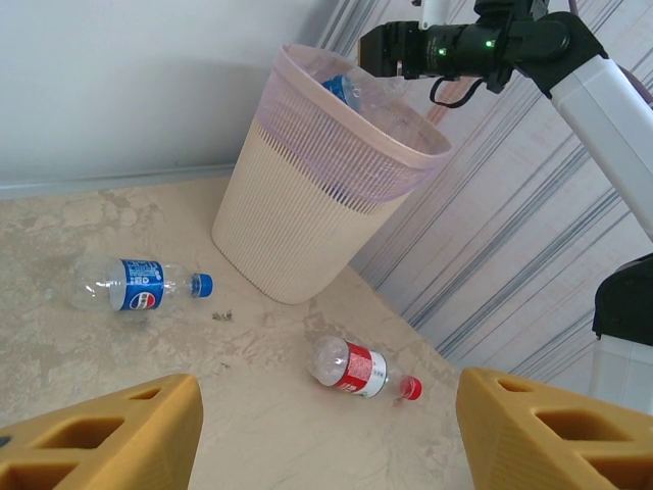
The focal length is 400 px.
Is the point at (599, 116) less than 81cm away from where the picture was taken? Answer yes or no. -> Yes.
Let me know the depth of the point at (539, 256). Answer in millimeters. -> 663mm.
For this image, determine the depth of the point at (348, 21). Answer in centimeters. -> 75.1cm.
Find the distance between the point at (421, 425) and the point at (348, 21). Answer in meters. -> 0.711m.
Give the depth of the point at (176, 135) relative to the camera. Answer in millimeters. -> 750mm.
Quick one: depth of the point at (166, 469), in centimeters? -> 7.6cm.
